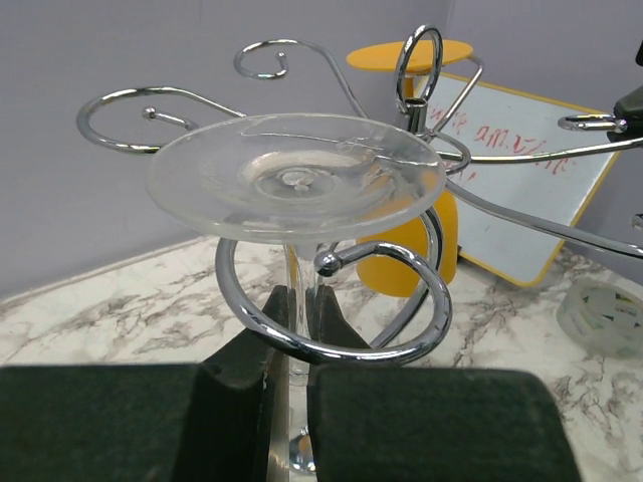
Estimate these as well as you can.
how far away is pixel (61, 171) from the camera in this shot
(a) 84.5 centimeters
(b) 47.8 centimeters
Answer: (b)
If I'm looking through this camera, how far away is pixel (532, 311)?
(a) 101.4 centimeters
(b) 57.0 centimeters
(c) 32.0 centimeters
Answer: (b)
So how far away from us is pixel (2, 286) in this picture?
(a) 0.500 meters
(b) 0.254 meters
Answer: (a)
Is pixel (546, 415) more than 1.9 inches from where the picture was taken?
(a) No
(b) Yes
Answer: (a)
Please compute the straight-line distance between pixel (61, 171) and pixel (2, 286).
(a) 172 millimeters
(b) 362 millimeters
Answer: (a)
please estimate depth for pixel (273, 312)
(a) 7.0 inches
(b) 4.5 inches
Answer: (b)
